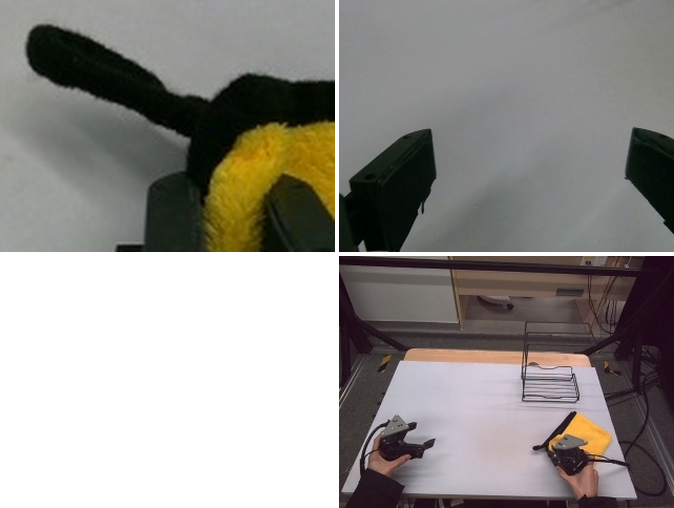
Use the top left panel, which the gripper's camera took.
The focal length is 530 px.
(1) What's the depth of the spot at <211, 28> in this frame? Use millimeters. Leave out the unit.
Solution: 147
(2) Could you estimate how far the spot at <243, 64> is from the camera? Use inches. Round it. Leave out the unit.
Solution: 6
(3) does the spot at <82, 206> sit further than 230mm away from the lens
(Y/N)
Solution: N
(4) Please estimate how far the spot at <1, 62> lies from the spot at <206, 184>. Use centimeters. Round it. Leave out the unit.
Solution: 7
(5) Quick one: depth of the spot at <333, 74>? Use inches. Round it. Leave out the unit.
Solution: 6
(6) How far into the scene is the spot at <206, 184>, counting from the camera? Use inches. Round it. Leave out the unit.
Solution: 4
